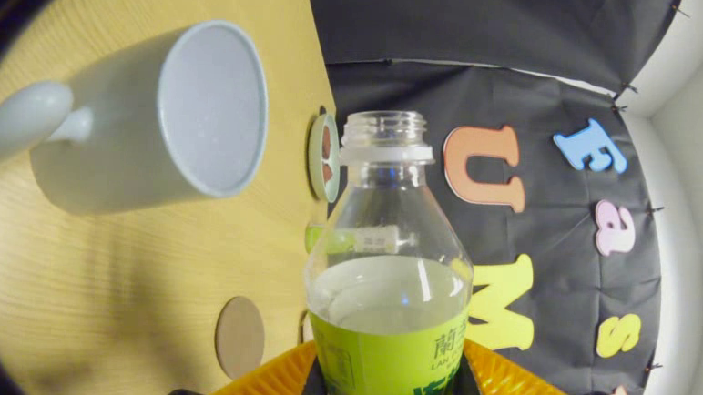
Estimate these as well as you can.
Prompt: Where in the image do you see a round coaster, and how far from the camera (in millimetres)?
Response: (239, 338), 280 mm

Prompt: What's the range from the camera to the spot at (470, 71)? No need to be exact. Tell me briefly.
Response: 946 mm, roughly.

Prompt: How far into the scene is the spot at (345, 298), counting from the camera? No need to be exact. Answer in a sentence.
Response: I'd say 91 mm.

